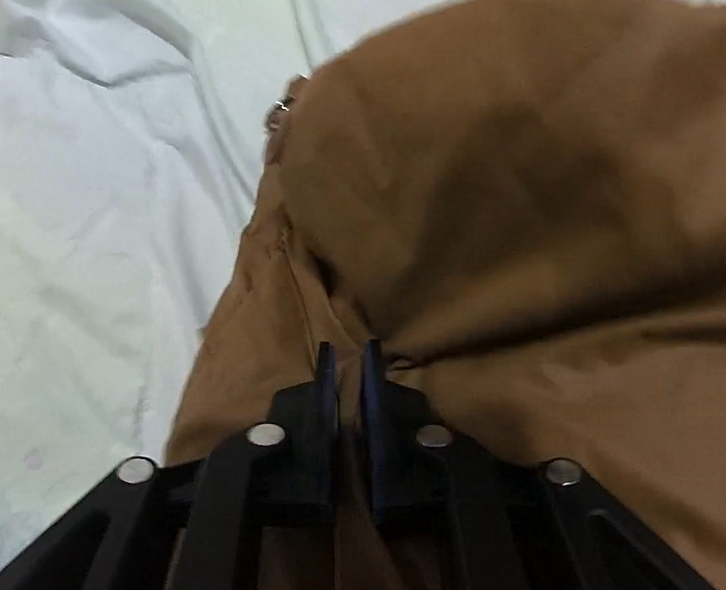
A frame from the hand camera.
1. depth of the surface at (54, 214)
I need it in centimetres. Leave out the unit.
19.1
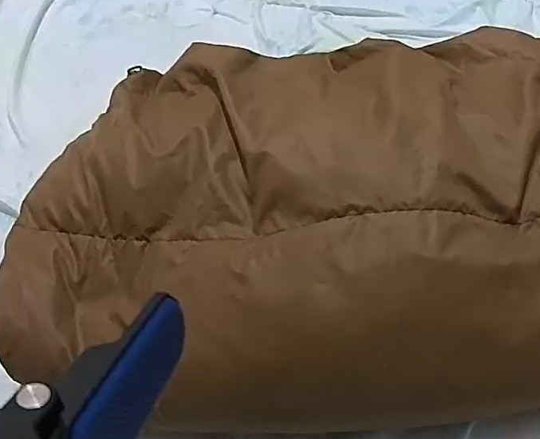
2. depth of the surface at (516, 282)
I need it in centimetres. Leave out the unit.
26.3
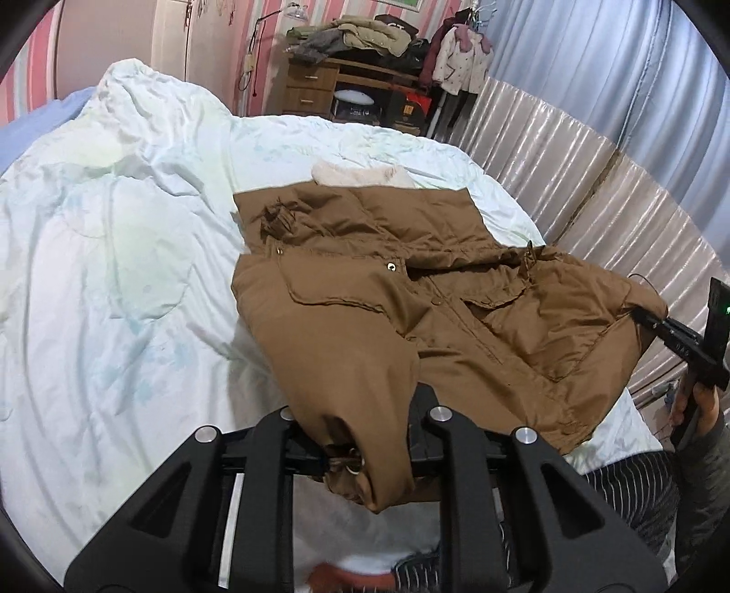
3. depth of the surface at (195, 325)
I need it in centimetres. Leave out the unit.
29.1
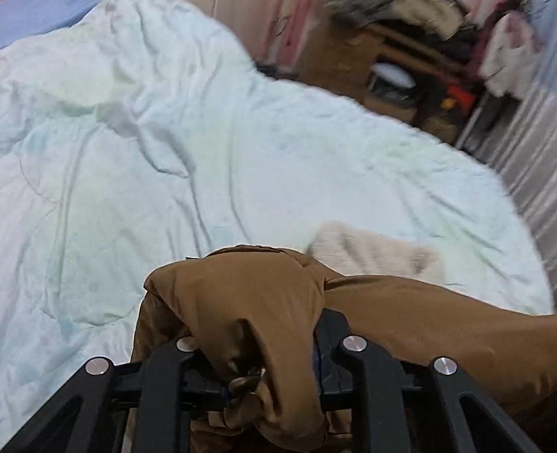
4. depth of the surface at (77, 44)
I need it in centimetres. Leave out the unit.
43.2
